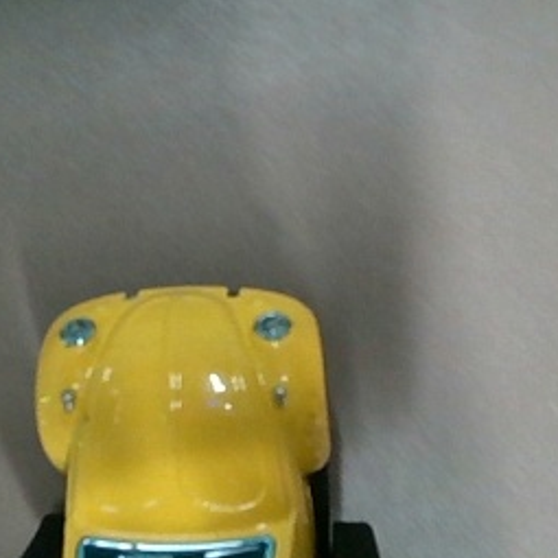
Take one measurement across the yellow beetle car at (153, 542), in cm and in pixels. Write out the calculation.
True span ≈ 3.8 cm
Edges: (66, 547), (313, 535)
Span in the image = √((313 − 66)² + (547 − 535)²) = 247 px
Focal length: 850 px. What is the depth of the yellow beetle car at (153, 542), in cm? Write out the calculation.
Distance from the camera = focal length × true span ÷ span in the image = 850 × 3.8 ÷ 247 = 13.1 cm
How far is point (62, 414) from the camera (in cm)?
13.5
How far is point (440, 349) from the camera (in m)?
0.162
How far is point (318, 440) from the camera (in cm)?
14.1
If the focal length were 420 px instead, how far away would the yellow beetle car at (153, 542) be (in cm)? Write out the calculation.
Distance from the camera = focal length × true span ÷ span in the image = 420 × 3.8 ÷ 247 = 6.5 cm
